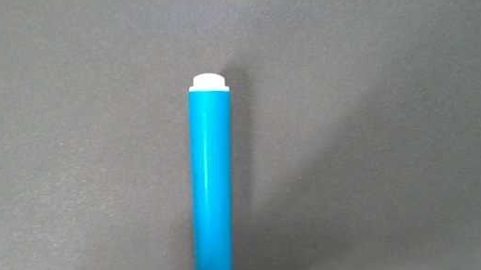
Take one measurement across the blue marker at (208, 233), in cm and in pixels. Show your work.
Physical span ≈ 1.4 cm
Opposite edges: (195, 233), (231, 233)
Span in the image = 231 - 195 = 36 px
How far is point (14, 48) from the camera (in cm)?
14.9
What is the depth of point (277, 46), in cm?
15.0
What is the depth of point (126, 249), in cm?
16.6
